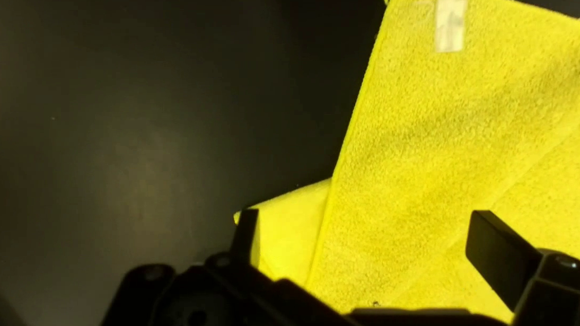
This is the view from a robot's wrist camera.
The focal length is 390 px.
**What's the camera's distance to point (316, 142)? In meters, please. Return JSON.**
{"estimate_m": 0.309}

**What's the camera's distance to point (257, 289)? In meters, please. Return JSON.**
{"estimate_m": 0.095}

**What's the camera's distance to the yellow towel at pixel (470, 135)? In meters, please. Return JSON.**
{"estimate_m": 0.276}

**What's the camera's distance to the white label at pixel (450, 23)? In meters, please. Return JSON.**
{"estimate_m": 0.270}

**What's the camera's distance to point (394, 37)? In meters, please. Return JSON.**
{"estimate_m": 0.279}

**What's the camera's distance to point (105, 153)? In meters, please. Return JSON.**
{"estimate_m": 0.350}

